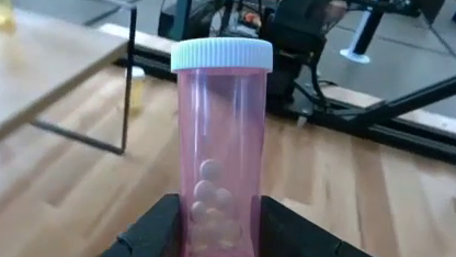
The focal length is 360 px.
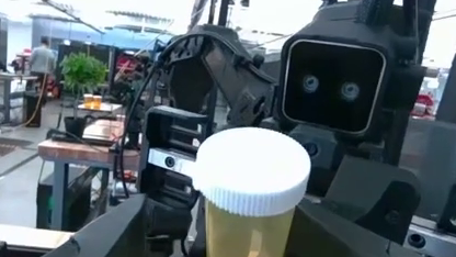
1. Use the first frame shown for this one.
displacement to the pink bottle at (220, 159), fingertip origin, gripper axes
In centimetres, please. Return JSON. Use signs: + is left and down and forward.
{"left_cm": 0.2, "down_cm": -2.2, "forward_cm": -1.1}
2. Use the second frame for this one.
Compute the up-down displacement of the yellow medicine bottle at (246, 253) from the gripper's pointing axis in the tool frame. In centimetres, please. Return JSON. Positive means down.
{"down_cm": 0.1}
